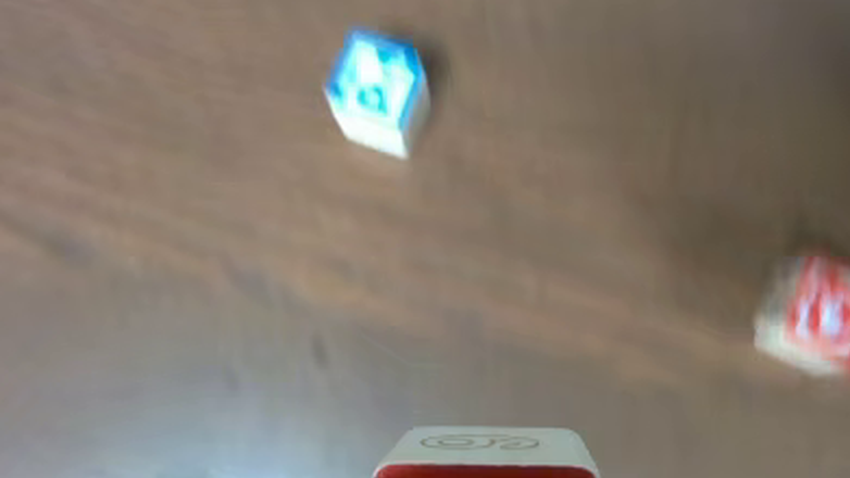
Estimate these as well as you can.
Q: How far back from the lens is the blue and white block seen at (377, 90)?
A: approx. 27.6 cm
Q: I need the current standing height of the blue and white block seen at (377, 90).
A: approx. 3.0 cm
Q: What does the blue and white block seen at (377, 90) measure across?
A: approx. 4.1 cm
